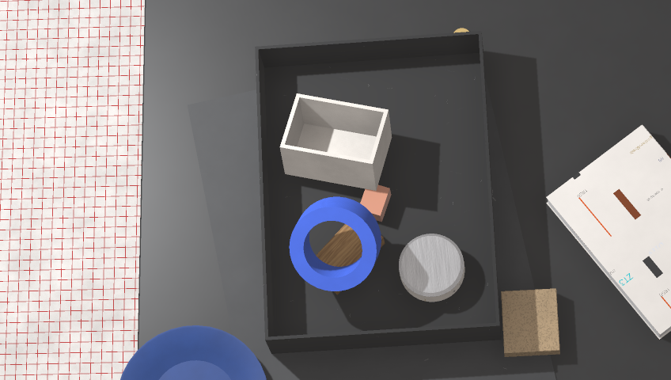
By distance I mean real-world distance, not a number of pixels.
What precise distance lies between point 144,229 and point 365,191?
302mm

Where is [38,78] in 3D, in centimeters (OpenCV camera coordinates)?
(-48.3, -18.1, 429.7)

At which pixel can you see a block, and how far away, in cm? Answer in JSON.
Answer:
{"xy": [377, 201], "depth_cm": 346.3}

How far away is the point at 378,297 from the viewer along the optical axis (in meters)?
3.455

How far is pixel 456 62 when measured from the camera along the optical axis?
3540 mm

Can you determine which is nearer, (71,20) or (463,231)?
(463,231)

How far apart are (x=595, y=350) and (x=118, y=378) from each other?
0.995 meters

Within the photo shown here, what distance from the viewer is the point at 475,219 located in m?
3.474

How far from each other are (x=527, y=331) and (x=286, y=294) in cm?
32.1

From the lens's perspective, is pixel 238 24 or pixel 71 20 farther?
pixel 71 20

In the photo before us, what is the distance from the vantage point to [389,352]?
3435mm

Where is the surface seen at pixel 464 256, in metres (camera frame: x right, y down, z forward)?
(0.170, 0.087, 3.461)

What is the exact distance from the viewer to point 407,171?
3502 millimetres

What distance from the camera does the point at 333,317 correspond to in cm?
345.2

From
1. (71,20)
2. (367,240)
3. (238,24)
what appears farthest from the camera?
(71,20)

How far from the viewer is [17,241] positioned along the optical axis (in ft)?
13.840

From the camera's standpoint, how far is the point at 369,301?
11.333 ft

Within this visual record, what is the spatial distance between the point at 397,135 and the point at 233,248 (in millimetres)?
266
